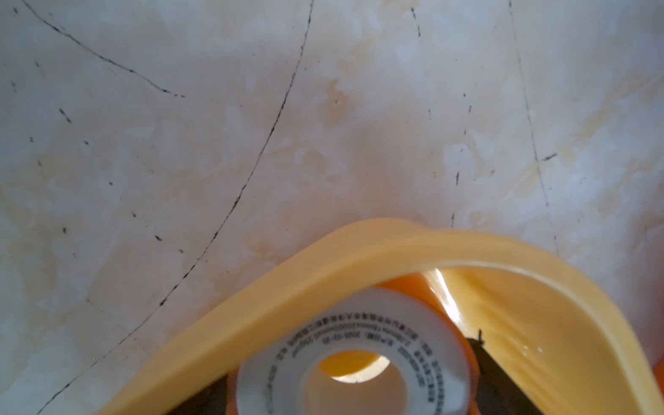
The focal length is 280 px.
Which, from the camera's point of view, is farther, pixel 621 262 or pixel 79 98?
pixel 621 262

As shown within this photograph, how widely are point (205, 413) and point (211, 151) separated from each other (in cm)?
7.4

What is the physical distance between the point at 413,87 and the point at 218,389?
0.352 feet

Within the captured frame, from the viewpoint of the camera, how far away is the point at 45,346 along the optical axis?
0.377 feet

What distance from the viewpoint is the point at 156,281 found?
113 millimetres

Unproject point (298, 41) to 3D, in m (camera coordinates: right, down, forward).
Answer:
(-0.012, -0.055, 0.099)

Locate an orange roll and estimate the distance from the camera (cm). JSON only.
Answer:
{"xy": [430, 371], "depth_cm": 6.9}

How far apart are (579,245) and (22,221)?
21.5 cm

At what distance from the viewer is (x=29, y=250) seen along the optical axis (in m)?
0.108

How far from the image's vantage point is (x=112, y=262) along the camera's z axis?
110mm

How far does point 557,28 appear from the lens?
102 mm

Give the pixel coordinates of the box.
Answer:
(379,243)

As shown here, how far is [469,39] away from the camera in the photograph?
0.101 meters

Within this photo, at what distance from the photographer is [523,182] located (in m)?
0.110

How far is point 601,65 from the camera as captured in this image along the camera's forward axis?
10.5 cm

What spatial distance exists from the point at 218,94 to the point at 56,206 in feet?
0.223

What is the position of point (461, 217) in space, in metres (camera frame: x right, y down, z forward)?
(0.052, 0.004, 0.110)
